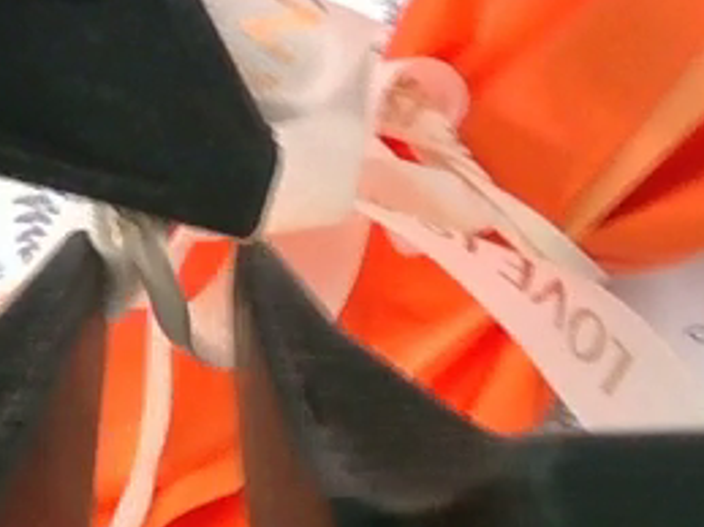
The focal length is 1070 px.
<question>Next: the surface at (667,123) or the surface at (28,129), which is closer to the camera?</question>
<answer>The surface at (28,129).</answer>
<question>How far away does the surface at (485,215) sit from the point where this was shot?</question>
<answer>20.2 cm.</answer>
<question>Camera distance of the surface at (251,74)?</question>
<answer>14.2 cm.</answer>
